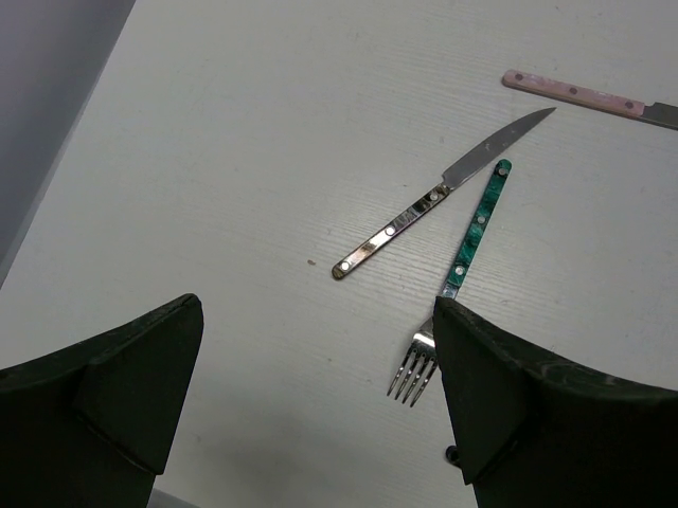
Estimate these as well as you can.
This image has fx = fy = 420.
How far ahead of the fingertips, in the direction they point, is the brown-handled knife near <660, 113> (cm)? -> 22.8 cm.
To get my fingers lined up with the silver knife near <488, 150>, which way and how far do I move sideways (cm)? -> Right: 13.6 cm.
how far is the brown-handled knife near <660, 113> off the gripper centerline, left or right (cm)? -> Right: 27.6 cm.
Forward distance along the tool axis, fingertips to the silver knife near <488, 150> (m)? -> 0.208 m.
